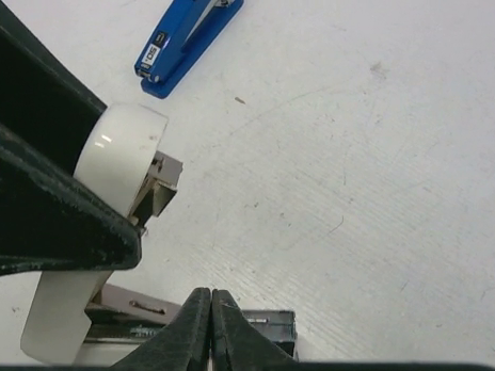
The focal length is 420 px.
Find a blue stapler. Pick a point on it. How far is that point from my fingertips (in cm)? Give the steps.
Where the fingertips would meet: pixel (210, 298), depth ≈ 14.9 cm
Blue stapler: pixel (197, 15), depth ≈ 40.7 cm
Forward = object depth − fingertip depth = 40.7 − 14.9 = 25.8 cm
Right of the fingertips ≈ -1.7 cm
Down from the fingertips ≈ -24.4 cm
Total distance = √(forward² + right² + down²) = √(25.8² + (-1.7)² + (-24.4)²) = 35.6 cm
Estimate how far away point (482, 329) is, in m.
0.290
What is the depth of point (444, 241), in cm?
31.6
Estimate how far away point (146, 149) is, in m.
0.100
